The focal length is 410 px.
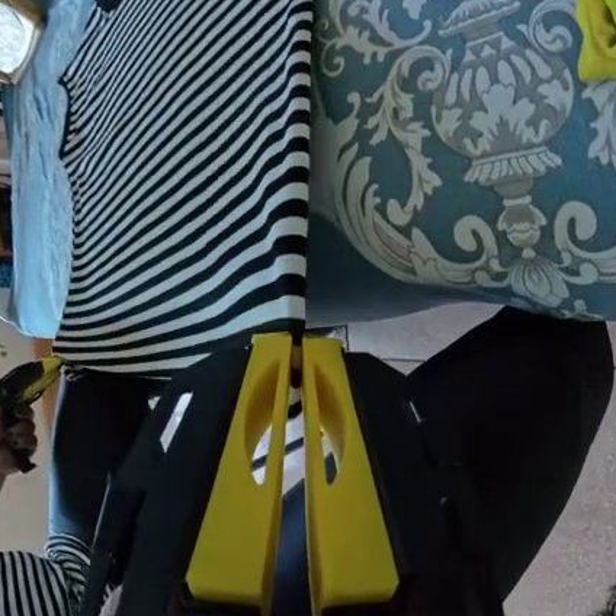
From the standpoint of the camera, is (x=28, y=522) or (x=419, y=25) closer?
(x=419, y=25)

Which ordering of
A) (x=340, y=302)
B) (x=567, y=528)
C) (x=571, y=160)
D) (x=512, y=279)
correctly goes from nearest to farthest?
(x=571, y=160) → (x=512, y=279) → (x=340, y=302) → (x=567, y=528)

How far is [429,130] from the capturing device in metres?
0.254

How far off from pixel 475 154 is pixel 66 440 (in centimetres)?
72.6

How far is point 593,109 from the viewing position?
0.601 ft

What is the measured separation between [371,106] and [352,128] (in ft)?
0.072

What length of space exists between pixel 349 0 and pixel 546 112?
0.650 feet

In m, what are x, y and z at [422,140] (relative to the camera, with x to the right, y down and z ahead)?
(0.076, -0.113, 0.258)

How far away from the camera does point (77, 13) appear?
32.76 inches

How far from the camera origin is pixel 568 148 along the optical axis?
0.639ft

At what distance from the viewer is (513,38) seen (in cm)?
21.1

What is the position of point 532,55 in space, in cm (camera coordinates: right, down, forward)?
(13.7, -15.6, 20.4)

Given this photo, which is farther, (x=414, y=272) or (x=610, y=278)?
(x=414, y=272)

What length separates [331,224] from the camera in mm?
313

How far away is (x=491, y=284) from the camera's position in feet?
0.828

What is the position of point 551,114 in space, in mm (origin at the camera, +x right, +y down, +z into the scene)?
(140, -114, 200)

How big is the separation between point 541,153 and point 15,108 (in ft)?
6.452

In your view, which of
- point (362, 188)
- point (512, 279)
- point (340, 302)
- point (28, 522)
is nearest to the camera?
point (512, 279)

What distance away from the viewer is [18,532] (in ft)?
10.688

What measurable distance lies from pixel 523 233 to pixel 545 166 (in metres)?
0.041

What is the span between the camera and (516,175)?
21.6 centimetres

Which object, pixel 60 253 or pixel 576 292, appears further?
pixel 60 253

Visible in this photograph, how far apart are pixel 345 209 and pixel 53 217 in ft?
3.282
